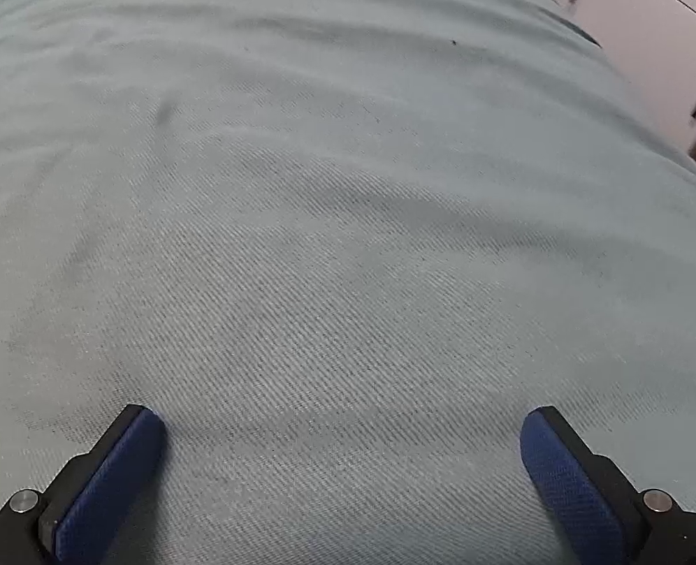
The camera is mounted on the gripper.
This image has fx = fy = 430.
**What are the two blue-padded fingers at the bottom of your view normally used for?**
They are normally used for gripping and holding objects.

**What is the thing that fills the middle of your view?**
It is a grey-green piece of fabric with a fine diagonal weave and soft wrinkles.

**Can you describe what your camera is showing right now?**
My two blue-padded gripper fingers are open above a wrinkled grey-green cloth, with a pale surface visible at the top right.

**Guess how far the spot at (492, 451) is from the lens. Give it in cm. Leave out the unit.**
10.1

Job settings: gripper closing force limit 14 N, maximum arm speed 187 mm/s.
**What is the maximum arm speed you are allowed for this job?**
187 mm/s

